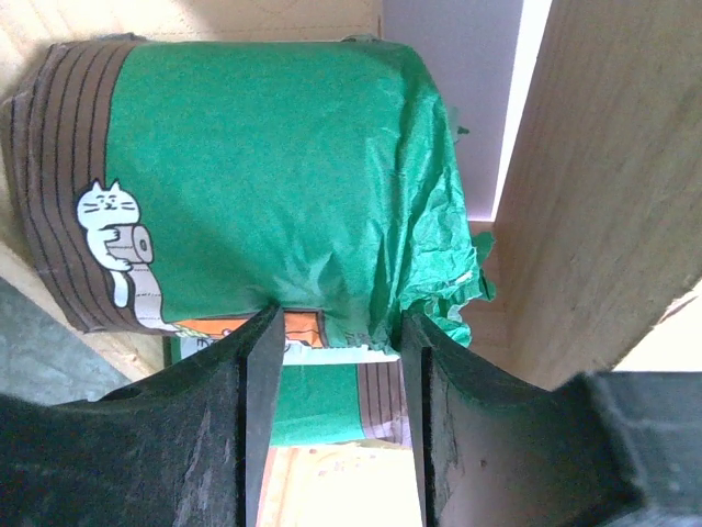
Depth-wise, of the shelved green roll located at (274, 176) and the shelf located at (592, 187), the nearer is the shelved green roll.
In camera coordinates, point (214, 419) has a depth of 7.0 centimetres.
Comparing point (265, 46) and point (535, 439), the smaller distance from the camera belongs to point (535, 439).
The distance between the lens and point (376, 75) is 13.0 centimetres.
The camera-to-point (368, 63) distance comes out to 13.3 centimetres.
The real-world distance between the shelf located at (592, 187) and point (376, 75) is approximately 10.9 centimetres.
